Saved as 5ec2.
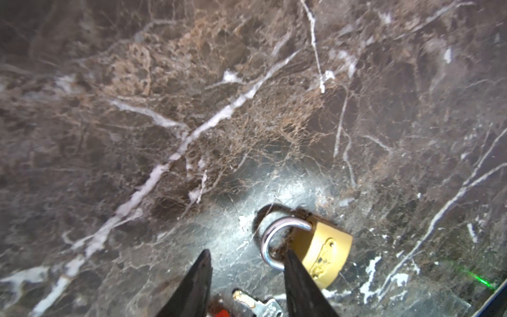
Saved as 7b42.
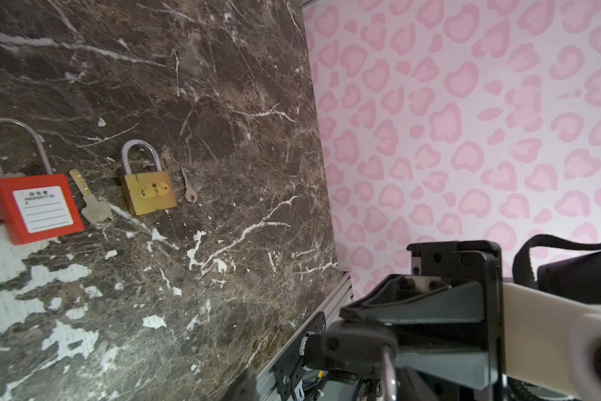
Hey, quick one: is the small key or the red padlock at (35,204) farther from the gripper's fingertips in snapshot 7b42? the small key
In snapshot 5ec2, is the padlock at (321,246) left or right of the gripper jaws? right
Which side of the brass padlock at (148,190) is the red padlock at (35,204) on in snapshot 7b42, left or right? left
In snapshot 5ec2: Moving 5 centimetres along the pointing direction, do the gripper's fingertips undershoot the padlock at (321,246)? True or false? false
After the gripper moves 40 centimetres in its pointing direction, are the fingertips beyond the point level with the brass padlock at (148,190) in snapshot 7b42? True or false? true
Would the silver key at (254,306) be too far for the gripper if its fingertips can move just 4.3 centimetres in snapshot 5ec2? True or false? true
